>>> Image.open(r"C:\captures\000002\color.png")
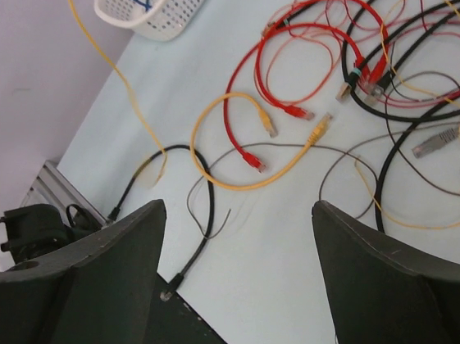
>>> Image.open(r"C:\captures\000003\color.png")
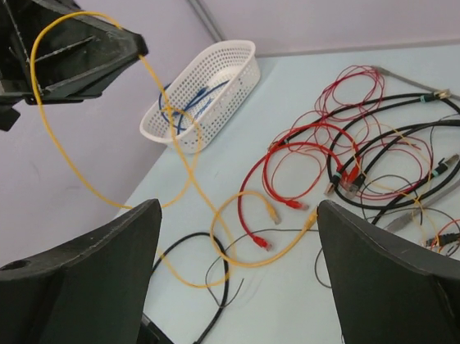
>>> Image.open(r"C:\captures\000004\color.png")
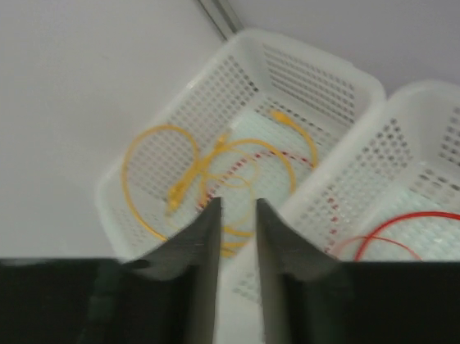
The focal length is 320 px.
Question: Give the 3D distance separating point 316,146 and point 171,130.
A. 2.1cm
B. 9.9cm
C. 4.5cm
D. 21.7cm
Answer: D.

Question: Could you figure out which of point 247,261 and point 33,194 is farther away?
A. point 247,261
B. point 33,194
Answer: B.

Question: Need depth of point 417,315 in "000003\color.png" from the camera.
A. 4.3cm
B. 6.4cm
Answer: B.

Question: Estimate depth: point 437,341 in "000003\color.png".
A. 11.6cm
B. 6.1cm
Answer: B.

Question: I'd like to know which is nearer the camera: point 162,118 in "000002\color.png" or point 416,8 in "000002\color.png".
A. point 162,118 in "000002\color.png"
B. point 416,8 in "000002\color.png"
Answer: B.

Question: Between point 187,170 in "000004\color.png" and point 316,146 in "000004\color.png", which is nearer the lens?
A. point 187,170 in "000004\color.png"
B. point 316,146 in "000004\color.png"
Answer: B.

